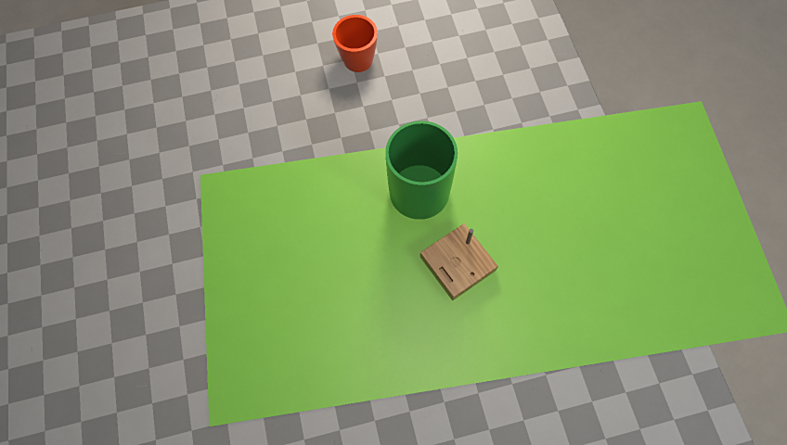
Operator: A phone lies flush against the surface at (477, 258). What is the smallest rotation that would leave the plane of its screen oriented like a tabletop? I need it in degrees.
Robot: 0
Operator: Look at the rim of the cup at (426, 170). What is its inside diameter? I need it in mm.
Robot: 75
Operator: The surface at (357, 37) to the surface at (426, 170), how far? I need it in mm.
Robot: 226
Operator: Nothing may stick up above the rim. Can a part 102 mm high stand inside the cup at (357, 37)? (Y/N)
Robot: N
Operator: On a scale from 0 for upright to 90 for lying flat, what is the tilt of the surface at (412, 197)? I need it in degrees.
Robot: 1
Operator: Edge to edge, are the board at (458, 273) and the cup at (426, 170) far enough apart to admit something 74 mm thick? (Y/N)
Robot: N
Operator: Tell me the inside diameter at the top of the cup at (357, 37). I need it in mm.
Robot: 53
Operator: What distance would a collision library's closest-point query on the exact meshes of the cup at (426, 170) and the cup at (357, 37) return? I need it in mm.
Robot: 156
